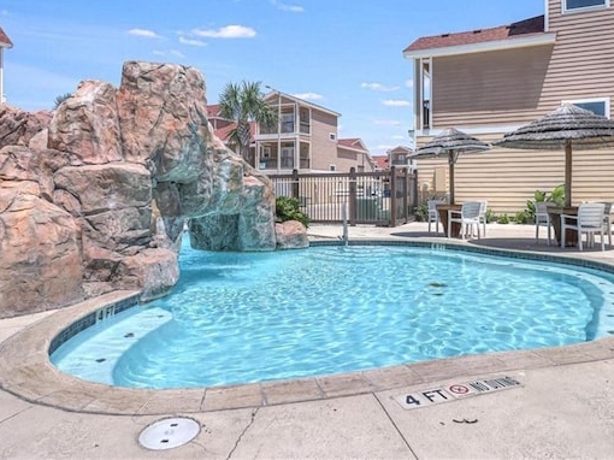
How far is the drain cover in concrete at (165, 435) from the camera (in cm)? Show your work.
Opposite edges: (137, 441), (200, 425)
Real size ≈ 32.9 cm
Size in pixels = sqrt((200 - 137)^2 + (441 - 425)^2) = 65 px
Focal length ≈ 450 px
Depth = focal length * real size / size in pixels = 450 * 32.9 / 65 = 227.8 cm
